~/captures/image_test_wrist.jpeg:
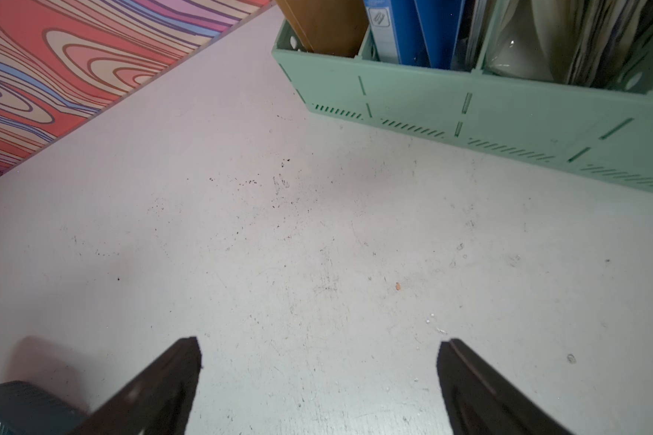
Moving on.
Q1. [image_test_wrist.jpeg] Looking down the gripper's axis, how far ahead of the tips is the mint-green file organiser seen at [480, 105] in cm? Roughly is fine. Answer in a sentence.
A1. That'd be 12 centimeters.

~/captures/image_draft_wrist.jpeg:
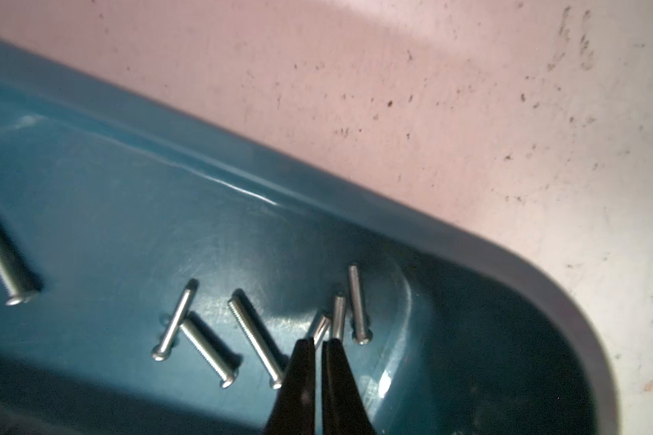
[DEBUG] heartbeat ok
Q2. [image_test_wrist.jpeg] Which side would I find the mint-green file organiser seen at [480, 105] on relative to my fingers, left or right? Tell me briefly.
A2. Right, no doubt.

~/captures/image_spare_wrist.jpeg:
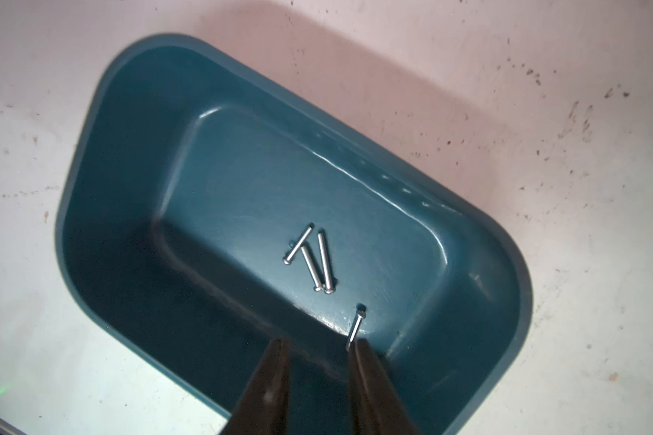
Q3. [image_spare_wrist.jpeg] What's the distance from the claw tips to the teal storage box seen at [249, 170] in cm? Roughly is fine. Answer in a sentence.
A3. That's about 14 centimeters.

